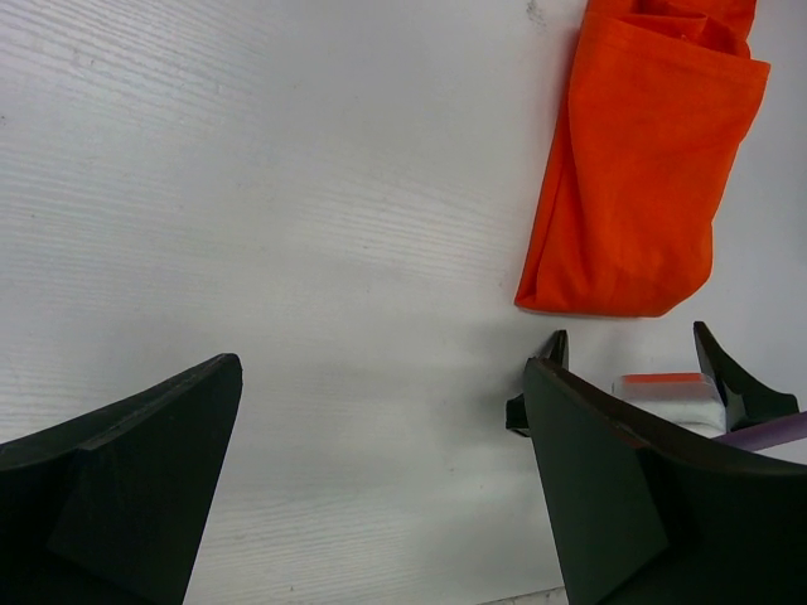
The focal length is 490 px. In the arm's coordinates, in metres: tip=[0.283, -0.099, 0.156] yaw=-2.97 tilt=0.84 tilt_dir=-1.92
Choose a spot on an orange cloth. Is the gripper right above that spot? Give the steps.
Orange cloth: pixel (660, 107)
Going straight down, the gripper lands at: (264, 299)
Gap right in the picture: about 0.248 m
Gap up in the picture: about 0.117 m
Picture right, in the arm's axes = (cos(yaw), sin(yaw)) = (cos(-2.97), sin(-2.97)) = (-0.985, -0.171)
Picture up, in the arm's axes = (-sin(yaw), cos(yaw)) = (0.171, -0.985)
Move = gap right * picture right + gap up * picture up = 0.248 * (-0.985, -0.171) + 0.117 * (0.171, -0.985) = (-0.224, -0.158) m
New position = tip + move = (0.283, -0.099) + (-0.224, -0.158) = (0.059, -0.257) m
Length of the move = sqrt((-0.224)^2 + (-0.158)^2) = 0.274 m
Lined up (within 0.02 m)? 0.274 >= 0.02, so no
